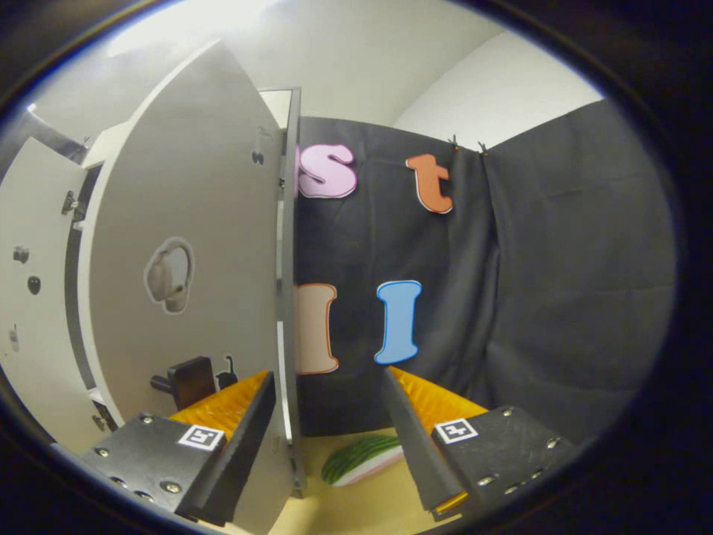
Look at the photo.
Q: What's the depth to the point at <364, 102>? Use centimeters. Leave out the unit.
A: 174.7
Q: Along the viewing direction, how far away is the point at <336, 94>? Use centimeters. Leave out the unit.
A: 161.1
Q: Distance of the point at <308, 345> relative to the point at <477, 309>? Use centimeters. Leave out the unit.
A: 63.4
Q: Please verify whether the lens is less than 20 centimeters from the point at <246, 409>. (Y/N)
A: Y.
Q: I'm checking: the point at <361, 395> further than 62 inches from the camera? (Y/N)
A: N.
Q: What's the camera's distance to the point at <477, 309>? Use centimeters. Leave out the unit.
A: 81.6
